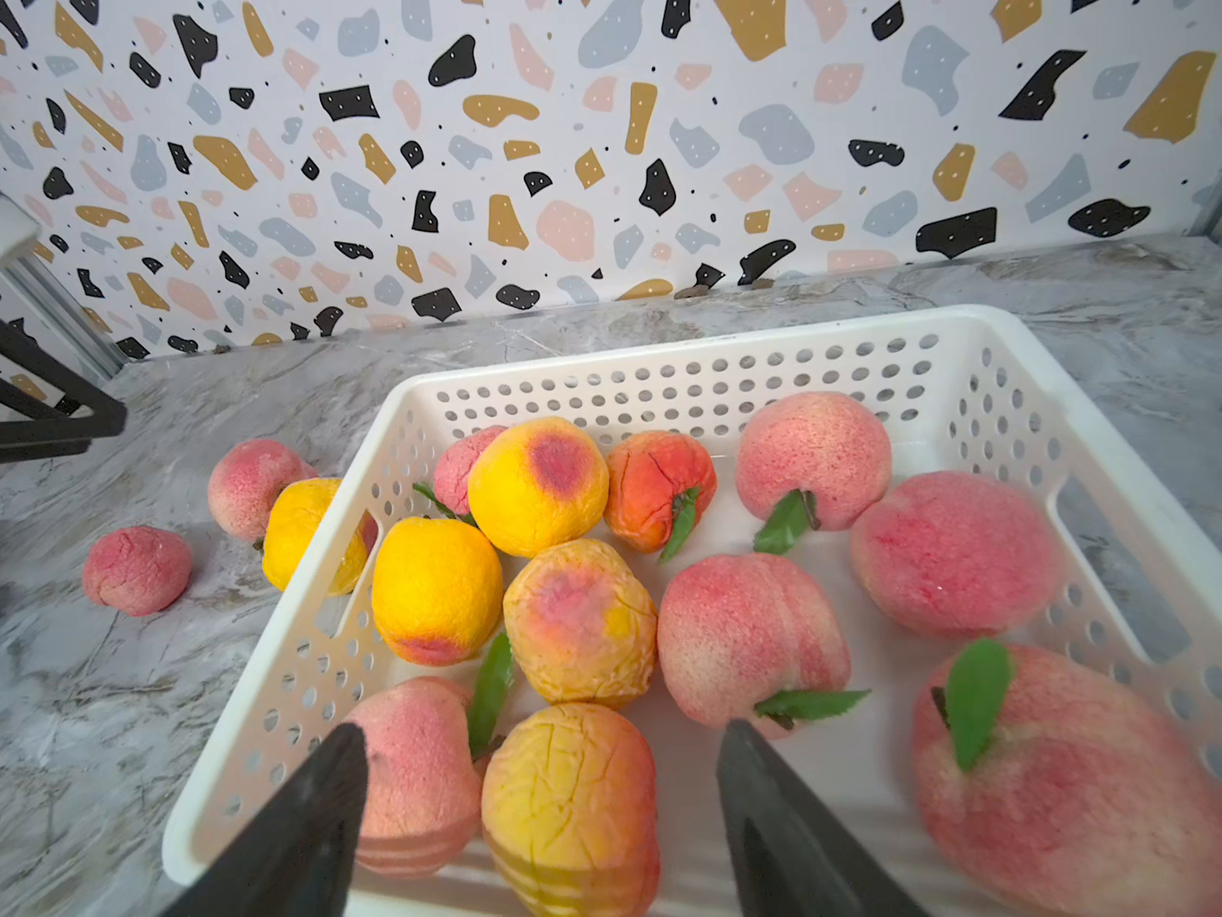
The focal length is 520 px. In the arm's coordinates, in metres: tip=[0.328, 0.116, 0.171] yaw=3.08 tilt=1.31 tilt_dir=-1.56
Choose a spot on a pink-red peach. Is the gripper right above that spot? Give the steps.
Pink-red peach: pixel (749, 638)
Going straight down, the gripper lands at: (629, 886)
Gap right in the image ≈ 0.053 m
Gap up in the image ≈ 0.062 m
Image right, in the arm's axes = (cos(yaw), sin(yaw)) = (cos(3.08), sin(3.08)) = (-0.998, 0.062)
Image up, in the arm's axes = (-sin(yaw), cos(yaw)) = (-0.062, -0.998)
Move = gap right × image right + gap up × image up = 0.053 × (-0.998, 0.062) + 0.062 × (-0.062, -0.998) = (-0.057, -0.059) m
Target = tip + move = (0.328, 0.116) + (-0.057, -0.059) = (0.271, 0.057) m
Length of the move = √((-0.057)² + (-0.059)²) = 0.082 m
Lined up (within 0.02 m)? 0.082 ≥ 0.02, so no
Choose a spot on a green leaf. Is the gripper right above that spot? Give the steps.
Green leaf: pixel (978, 679)
Going straight down, the gripper lands at: (629, 886)
Gap right in the image ≈ 0.113 m
Gap up in the image ≈ 0.037 m
Image right, in the arm's axes = (cos(yaw), sin(yaw)) = (cos(3.08), sin(3.08)) = (-0.998, 0.062)
Image up, in the arm's axes = (-sin(yaw), cos(yaw)) = (-0.062, -0.998)
Move = gap right × image right + gap up × image up = 0.113 × (-0.998, 0.062) + 0.037 × (-0.062, -0.998) = (-0.115, -0.030) m
Target = tip + move = (0.328, 0.116) + (-0.115, -0.030) = (0.213, 0.086) m
Length of the move = √((-0.115)² + (-0.030)²) = 0.119 m
Lined up (within 0.02 m)? 0.119 ≥ 0.02, so no
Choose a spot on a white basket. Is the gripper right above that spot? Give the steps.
White basket: pixel (978, 406)
Going straight down, the gripper lands at: (629, 886)
Gap right in the image ≈ 0.196 m
Gap up in the image ≈ 0.173 m
Image right, in the arm's axes = (cos(yaw), sin(yaw)) = (cos(3.08), sin(3.08)) = (-0.998, 0.062)
Image up, in the arm's axes = (-sin(yaw), cos(yaw)) = (-0.062, -0.998)
Move = gap right × image right + gap up × image up = 0.196 × (-0.998, 0.062) + 0.173 × (-0.062, -0.998) = (-0.206, -0.161) m
Target = tip + move = (0.328, 0.116) + (-0.206, -0.161) = (0.122, -0.045) m
Length of the move = √((-0.206)² + (-0.161)²) = 0.261 m
Lined up (within 0.02 m)? 0.261 ≥ 0.02, so no
